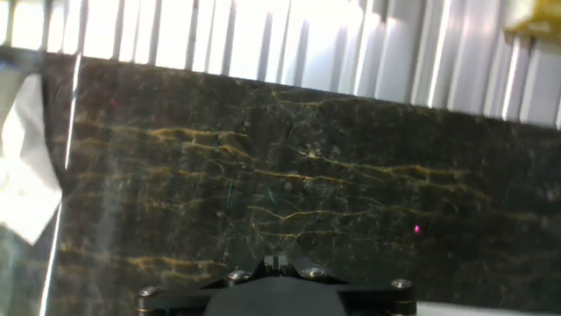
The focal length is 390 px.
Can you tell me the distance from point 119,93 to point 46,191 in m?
0.131

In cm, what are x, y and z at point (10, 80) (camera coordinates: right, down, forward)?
(-28.0, -7.6, 40.7)

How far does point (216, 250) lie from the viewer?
44.1 cm

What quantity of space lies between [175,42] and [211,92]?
66 millimetres

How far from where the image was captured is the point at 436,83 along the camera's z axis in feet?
1.391

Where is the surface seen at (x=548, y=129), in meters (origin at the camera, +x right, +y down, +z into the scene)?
(0.281, -0.026, 0.421)

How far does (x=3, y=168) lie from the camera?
43.2 cm

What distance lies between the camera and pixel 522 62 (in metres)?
0.420

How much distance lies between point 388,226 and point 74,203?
0.347 m

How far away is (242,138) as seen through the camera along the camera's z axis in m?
0.432

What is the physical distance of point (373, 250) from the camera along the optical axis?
1.429 ft

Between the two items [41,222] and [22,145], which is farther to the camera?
[41,222]

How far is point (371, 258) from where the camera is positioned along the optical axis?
1.431 feet

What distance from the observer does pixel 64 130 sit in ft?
1.427

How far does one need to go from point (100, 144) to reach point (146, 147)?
0.167ft

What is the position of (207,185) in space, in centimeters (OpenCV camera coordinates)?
(-8.4, 3.5, 43.6)

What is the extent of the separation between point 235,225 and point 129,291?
14.2 centimetres

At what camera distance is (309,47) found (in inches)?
16.73

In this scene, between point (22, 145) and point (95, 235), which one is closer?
point (22, 145)

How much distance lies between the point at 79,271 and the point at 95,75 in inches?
8.65
